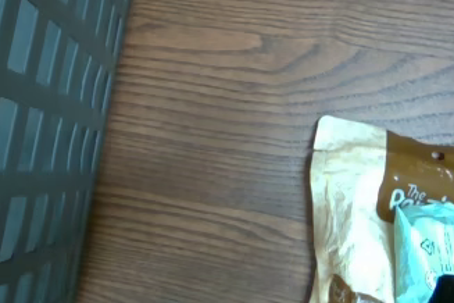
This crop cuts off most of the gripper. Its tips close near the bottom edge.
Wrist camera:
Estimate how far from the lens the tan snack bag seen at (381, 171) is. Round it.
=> 27 cm or so.
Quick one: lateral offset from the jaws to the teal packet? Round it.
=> Looks like 14 cm right.
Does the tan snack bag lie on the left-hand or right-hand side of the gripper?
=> Right, that's it.
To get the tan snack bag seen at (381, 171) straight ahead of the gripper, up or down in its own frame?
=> It's down in the gripper's frame.
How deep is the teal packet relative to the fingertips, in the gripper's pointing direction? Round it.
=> 13 cm.
